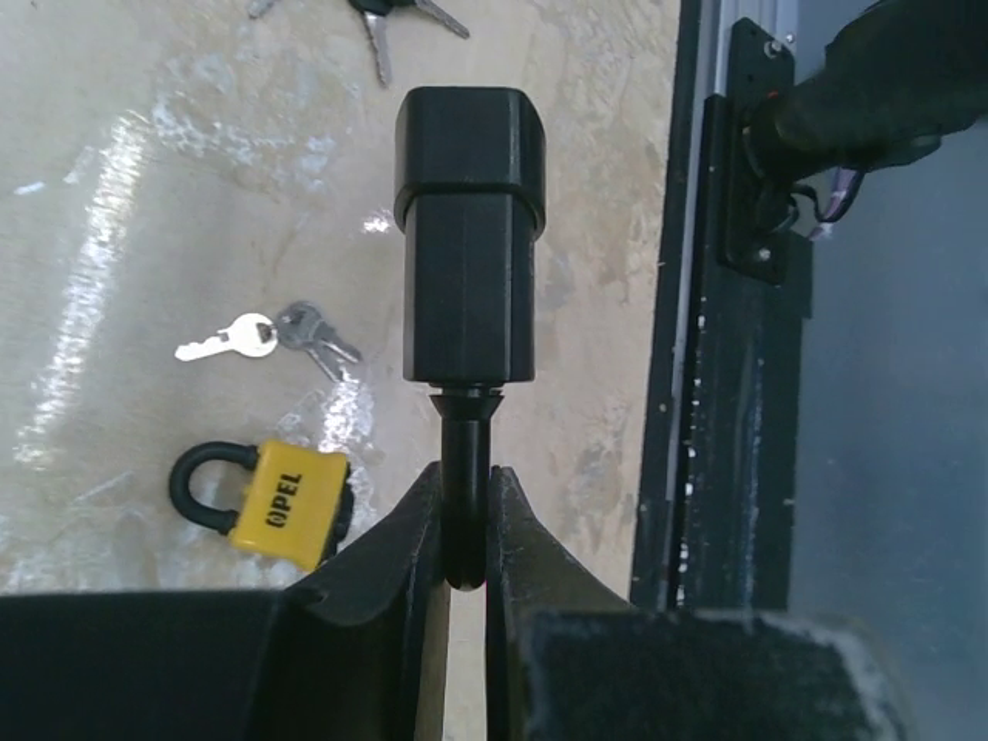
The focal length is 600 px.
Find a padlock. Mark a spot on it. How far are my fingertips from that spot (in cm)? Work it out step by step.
Where the fingertips would meet: at (470, 475), depth ~ 14.8 cm
Padlock: at (297, 513), depth ~ 23.5 cm
Forward = object depth - fingertip depth = 23.5 - 14.8 = 8.7 cm
Right of the fingertips ~ -7.3 cm
Down from the fingertips ~ 3.0 cm
Total distance = sqrt(forward**2 + right**2 + down**2) = sqrt(8.7**2 + (-7.3)**2 + 3.0**2) = 11.7 cm
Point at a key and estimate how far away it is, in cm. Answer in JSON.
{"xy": [252, 335], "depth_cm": 25.7}
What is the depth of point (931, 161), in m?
0.602
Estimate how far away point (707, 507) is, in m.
0.400
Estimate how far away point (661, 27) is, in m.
0.421
